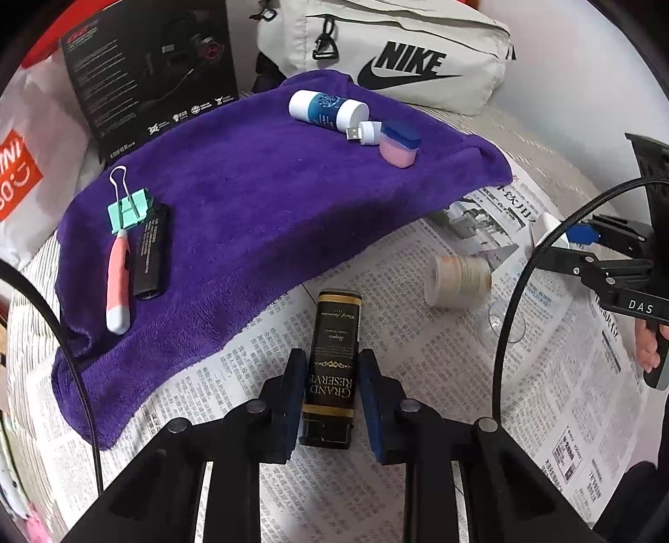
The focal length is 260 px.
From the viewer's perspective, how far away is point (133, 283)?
139mm

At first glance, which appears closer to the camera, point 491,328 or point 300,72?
point 491,328

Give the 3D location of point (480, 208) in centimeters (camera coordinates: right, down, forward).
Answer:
(12.1, -5.4, 18.7)

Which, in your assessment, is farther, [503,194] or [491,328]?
[503,194]

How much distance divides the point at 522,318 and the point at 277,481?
17.1 centimetres

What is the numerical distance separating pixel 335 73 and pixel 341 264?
25.3 centimetres

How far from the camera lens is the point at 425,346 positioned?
5.04 inches

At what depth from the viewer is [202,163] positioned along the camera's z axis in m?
0.21

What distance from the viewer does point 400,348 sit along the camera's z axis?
12.8 cm

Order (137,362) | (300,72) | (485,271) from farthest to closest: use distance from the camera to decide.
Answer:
(300,72) > (485,271) > (137,362)

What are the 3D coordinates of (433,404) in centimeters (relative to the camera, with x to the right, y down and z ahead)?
(5.0, 6.5, 11.1)

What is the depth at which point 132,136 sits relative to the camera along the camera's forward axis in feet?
0.76

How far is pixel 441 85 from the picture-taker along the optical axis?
0.27m

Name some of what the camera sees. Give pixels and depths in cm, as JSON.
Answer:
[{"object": "purple towel", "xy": [251, 209], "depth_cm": 17.2}, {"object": "newspaper", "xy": [420, 378], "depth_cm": 11.8}]

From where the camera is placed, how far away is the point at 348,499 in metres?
0.08

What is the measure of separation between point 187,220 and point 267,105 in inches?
6.39

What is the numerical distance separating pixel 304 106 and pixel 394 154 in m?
0.11

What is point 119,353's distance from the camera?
0.278 ft
